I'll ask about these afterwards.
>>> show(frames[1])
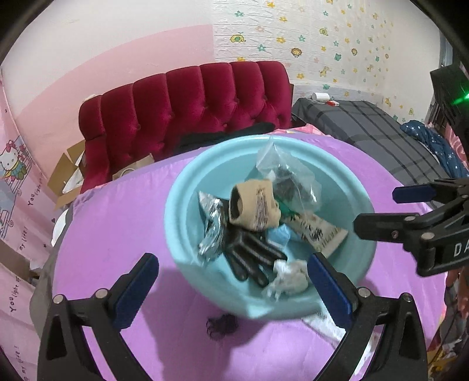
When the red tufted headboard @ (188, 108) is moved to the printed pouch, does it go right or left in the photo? Right
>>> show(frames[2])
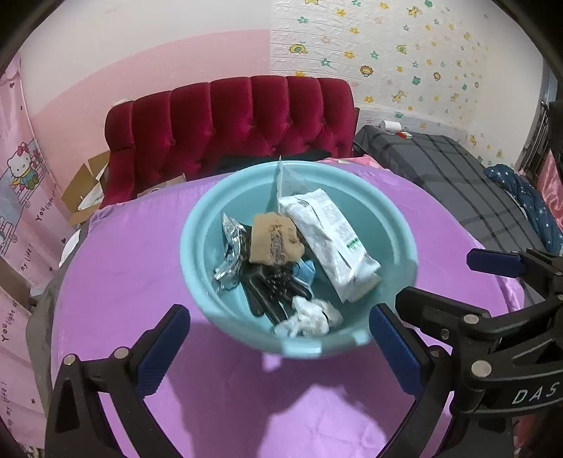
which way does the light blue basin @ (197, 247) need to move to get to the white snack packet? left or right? Right
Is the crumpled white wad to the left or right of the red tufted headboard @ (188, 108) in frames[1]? Right
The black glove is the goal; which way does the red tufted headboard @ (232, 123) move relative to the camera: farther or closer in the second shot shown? Closer
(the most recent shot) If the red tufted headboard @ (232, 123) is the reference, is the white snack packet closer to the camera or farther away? Closer
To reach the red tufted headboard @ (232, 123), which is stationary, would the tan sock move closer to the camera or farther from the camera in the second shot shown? Farther
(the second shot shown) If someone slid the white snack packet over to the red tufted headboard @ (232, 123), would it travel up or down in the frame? Up
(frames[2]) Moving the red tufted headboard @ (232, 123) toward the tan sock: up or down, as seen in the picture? Down
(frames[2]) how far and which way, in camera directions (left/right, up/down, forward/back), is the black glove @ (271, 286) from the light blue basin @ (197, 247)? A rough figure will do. 8 cm to the right, 5 cm down and 3 cm forward
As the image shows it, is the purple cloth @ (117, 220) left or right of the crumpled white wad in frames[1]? Left
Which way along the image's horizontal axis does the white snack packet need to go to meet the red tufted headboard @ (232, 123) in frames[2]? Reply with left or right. Left
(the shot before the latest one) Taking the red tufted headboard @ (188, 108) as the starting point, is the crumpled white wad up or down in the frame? Down
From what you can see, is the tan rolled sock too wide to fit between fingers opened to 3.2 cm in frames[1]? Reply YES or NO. YES
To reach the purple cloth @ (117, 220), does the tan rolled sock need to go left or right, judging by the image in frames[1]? Left
